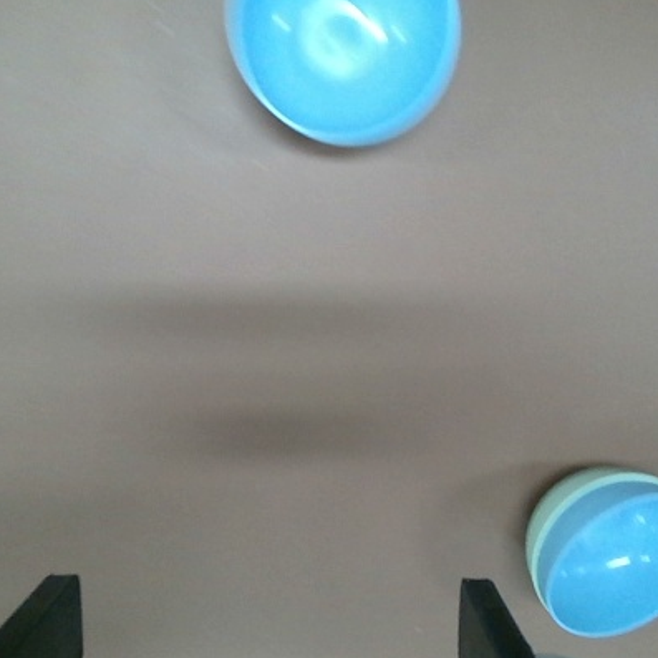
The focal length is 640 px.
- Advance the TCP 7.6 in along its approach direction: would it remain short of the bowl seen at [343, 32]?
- yes
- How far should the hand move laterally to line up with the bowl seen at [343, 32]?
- For the bowl seen at [343, 32]: 30 mm right.
